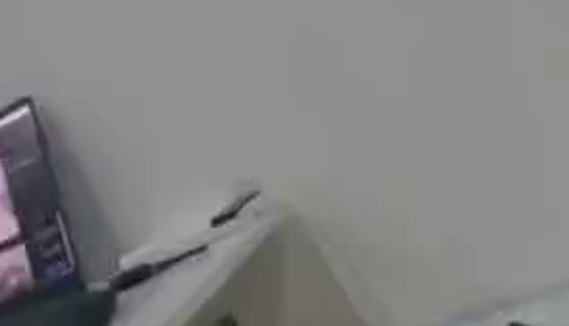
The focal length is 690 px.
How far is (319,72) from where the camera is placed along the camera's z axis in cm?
75.7

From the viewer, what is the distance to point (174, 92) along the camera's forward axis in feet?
2.687

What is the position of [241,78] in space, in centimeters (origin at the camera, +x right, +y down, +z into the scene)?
(-4.7, -9.6, 78.8)

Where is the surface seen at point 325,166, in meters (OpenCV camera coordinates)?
(0.048, 0.004, 0.783)

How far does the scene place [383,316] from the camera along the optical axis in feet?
2.651

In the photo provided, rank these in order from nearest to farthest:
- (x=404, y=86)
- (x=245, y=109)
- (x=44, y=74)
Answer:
(x=404, y=86)
(x=245, y=109)
(x=44, y=74)

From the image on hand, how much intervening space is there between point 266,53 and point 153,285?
278 mm

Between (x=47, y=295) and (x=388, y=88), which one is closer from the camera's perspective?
(x=388, y=88)

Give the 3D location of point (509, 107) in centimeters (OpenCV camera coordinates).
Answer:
(23.5, -5.8, 70.2)

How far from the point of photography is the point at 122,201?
879 mm

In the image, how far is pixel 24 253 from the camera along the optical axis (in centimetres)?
87.6

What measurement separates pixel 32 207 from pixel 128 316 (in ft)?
1.044

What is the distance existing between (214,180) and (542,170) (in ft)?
1.232

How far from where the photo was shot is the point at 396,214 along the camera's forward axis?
0.771 meters

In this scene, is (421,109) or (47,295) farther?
(47,295)

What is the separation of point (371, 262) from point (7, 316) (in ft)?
1.475

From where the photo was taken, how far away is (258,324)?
0.858 m

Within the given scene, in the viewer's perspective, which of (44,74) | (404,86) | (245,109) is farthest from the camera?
(44,74)

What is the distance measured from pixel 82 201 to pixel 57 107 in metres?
0.122

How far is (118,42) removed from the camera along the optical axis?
0.826 m

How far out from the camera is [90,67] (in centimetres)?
84.6

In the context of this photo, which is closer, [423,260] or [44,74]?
[423,260]

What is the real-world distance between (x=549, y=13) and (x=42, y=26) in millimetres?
582
